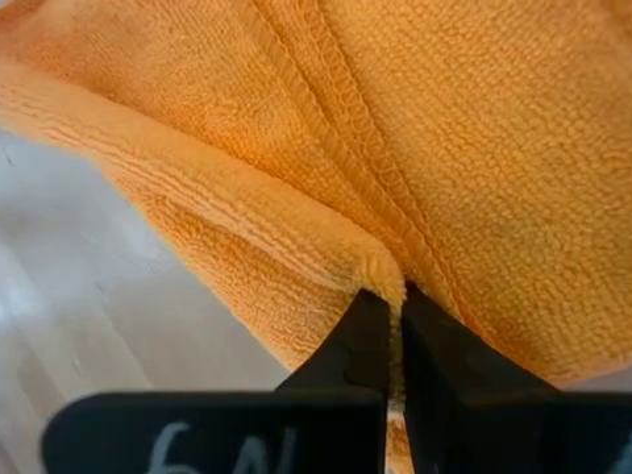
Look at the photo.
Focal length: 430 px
[request] Compute the norm of the vector from the orange towel near (486, 157) to the point at (324, 404).
[reply] Estimated: 0.076 m.
[request] I'm wondering how far the point at (270, 366) is from the point at (370, 61).
[reply] That's roughly 0.107 m.
[request] Which of the orange towel near (486, 157) and the point at (270, 366) is at the greater distance from the camera?
[reply] The point at (270, 366) is the farther one.
[request] Find the distance between the point at (223, 273) and the camera.
[reply] About 0.128 m from the camera.
